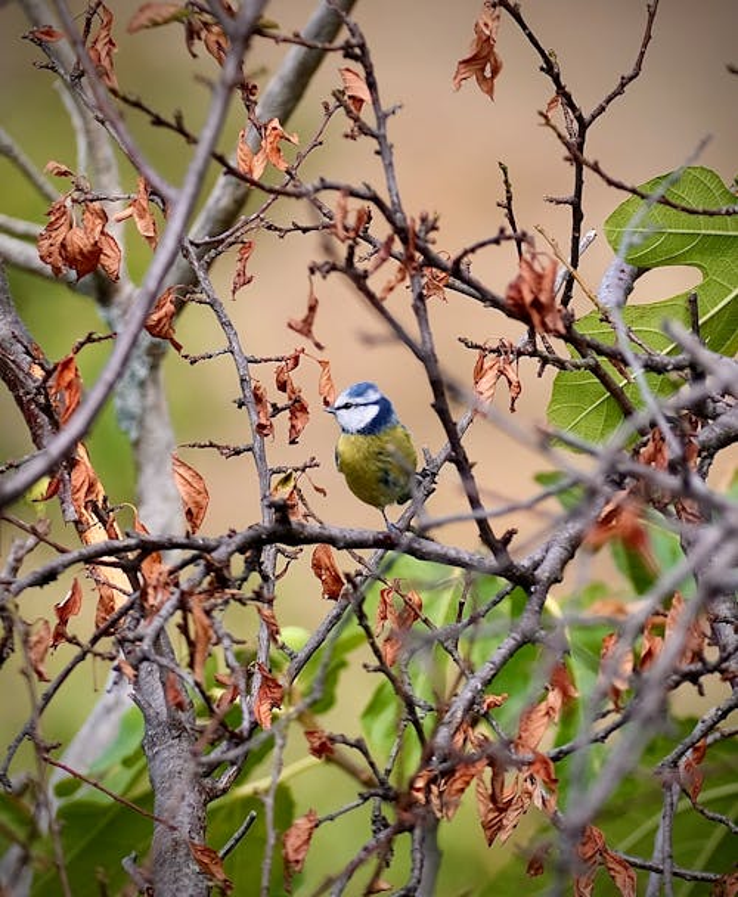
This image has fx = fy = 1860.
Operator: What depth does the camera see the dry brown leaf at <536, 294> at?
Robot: About 3.8 feet.
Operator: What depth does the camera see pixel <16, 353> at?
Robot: About 4.5 feet.
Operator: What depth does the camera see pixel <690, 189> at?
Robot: About 4.6 feet.
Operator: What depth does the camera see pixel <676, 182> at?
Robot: About 4.6 feet.
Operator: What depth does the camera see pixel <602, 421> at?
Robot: About 4.7 feet.
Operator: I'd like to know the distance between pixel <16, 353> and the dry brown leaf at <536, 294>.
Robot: About 1.4 feet.
